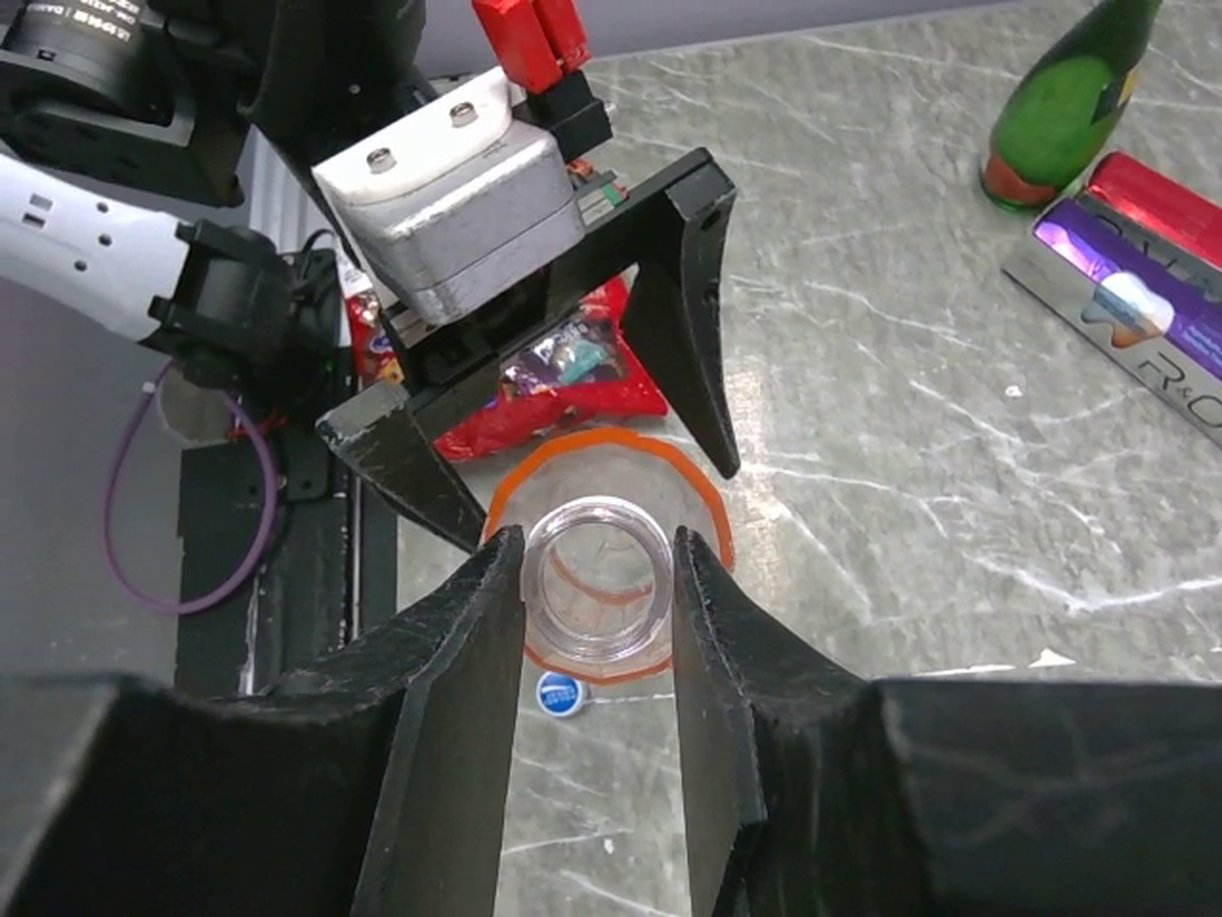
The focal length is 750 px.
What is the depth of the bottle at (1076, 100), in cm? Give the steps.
Real span ≈ 6.1 cm
Endpoints: (1032, 71), (1114, 126)
Span in the image = sqrt((1114 - 1032)^2 + (126 - 71)^2) = 99 px
Depth = focal length * real span / span in the image = 750 * 6.1 / 99 = 46.2 cm
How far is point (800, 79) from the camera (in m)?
0.598
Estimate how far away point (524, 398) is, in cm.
48.4
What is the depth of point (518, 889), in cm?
7.4
